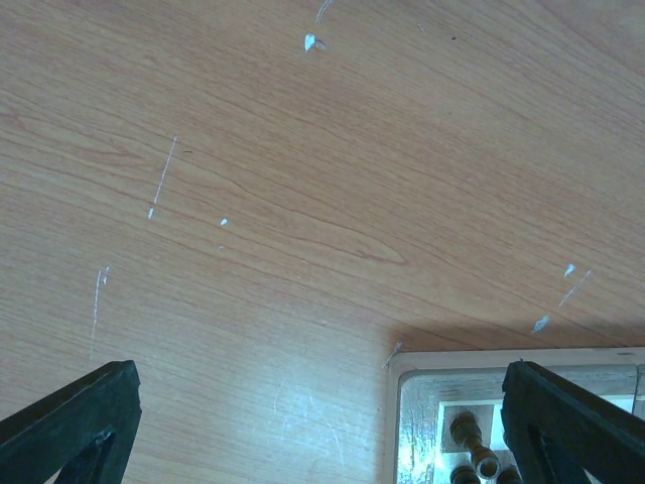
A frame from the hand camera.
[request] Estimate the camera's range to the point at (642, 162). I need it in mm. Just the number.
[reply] 235
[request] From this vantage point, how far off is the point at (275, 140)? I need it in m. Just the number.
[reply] 0.215
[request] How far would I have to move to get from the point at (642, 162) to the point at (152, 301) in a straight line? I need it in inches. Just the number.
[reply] 11.9
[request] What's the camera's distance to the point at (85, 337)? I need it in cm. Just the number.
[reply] 22.5
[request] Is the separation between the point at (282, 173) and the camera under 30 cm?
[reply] Yes
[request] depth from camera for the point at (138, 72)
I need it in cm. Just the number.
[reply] 20.4
